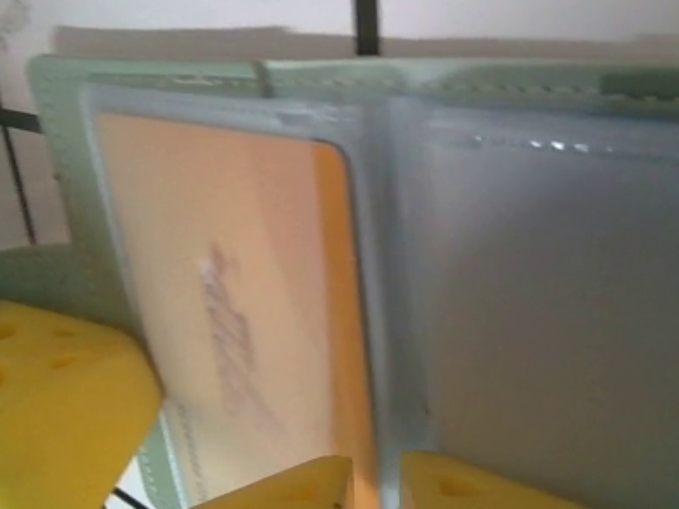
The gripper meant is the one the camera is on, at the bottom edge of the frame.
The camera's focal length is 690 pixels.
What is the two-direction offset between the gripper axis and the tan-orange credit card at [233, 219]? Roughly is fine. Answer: left: 2 cm, up: 3 cm
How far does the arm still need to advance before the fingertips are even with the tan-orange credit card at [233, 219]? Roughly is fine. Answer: approximately 2 cm
